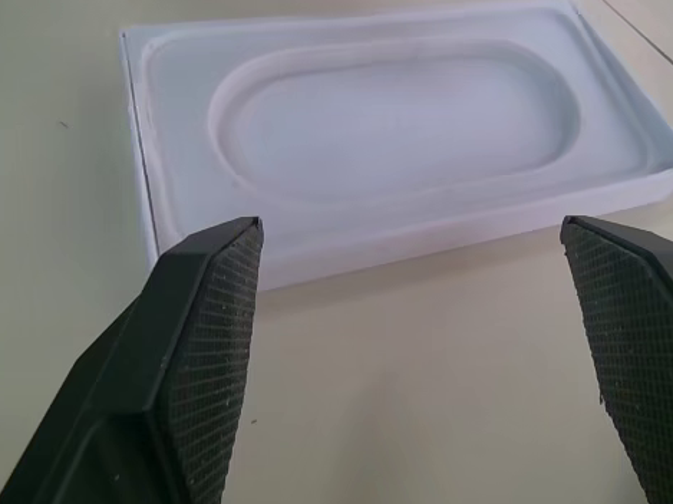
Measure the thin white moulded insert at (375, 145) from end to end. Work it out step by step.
Real size ~ 18.4 cm
Endpoints: (135, 161), (669, 127)
Size in pixels = sqrt((669 - 135)**2 + (161 - 127)**2) = 535 px
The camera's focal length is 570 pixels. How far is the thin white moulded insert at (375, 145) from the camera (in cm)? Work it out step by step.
Depth = focal length * real size / size in pixels = 570 * 18.4 / 535 = 19.6 cm
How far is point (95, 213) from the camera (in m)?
0.17
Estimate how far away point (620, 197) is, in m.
0.19
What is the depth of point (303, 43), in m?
0.21
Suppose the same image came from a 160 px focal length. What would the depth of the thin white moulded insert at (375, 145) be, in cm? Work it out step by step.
Depth = focal length * real size / size in pixels = 160 * 18.4 / 535 = 5.5 cm
